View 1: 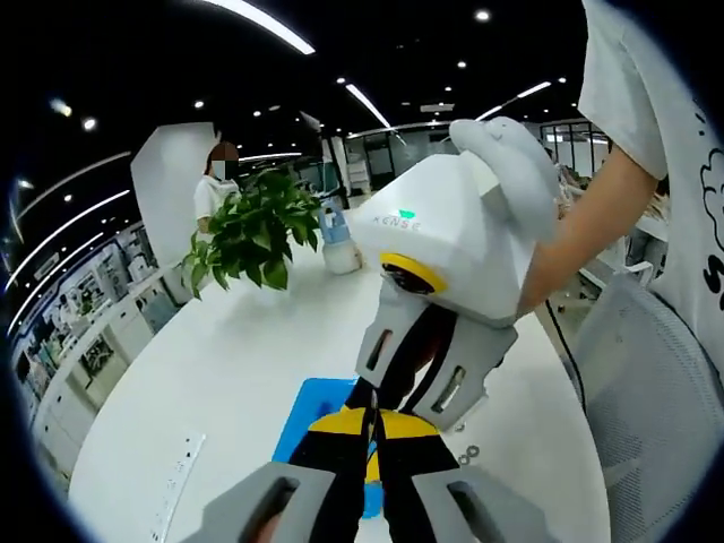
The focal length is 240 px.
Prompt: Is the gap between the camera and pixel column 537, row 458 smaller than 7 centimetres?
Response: no

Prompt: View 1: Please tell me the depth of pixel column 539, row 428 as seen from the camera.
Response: ~20.4 centimetres

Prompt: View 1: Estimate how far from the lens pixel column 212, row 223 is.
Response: ~44.1 centimetres

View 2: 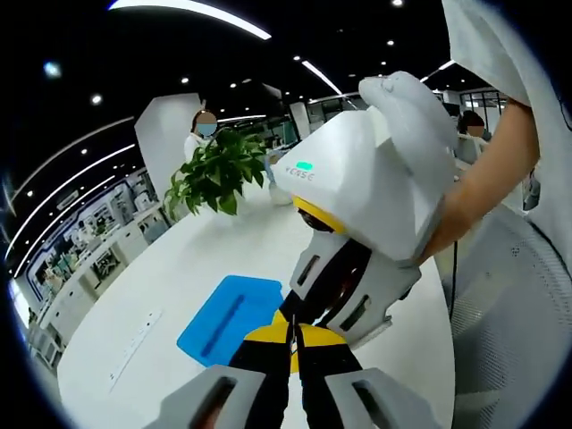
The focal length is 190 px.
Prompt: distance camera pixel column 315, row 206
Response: ~6.7 centimetres

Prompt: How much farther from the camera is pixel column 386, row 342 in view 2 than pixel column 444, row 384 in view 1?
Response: 8.4 centimetres

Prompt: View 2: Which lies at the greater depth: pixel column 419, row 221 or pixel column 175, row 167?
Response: pixel column 175, row 167

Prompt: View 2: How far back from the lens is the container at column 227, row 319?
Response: ~29.7 centimetres

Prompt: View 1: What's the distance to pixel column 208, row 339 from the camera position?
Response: ~52.5 centimetres

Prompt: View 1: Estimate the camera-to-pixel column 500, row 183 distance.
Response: ~6.6 centimetres

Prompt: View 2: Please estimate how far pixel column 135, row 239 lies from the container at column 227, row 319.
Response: ~250.1 centimetres

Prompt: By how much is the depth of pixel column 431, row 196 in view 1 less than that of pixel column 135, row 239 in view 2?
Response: 175.0 centimetres

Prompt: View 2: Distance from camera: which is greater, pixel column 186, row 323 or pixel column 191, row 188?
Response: pixel column 191, row 188

